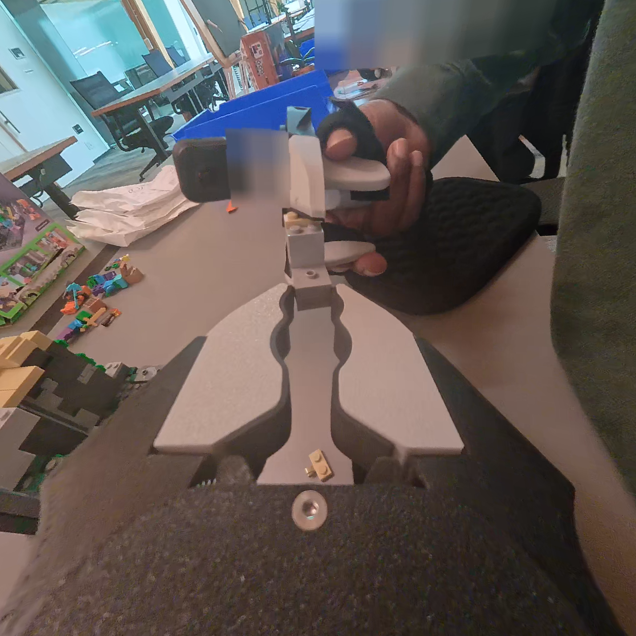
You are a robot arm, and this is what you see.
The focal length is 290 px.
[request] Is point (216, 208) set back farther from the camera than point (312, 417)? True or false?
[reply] True
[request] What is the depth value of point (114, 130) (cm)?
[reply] 289.0 cm
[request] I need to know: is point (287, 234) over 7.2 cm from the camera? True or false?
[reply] True
